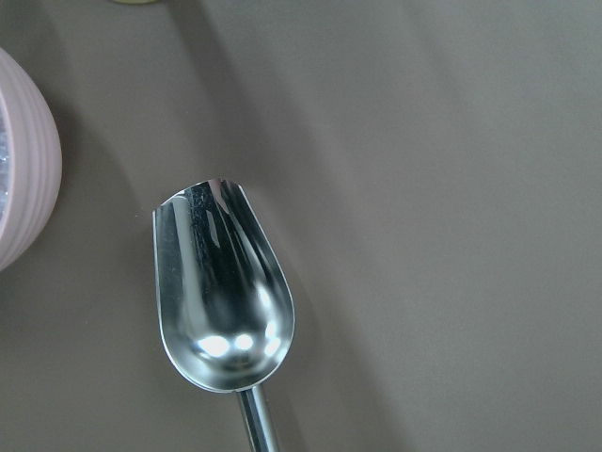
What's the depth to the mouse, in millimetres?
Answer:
can't see any mouse
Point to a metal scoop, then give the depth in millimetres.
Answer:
(221,292), 305 mm
